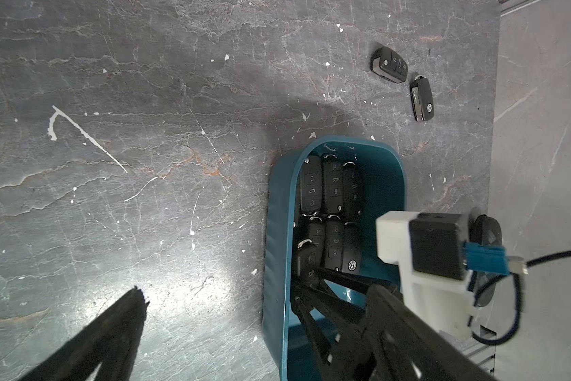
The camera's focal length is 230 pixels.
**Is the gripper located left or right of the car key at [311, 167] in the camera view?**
Left

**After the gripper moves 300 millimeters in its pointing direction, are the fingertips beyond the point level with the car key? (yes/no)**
Yes

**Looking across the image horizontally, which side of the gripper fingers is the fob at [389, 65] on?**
Right

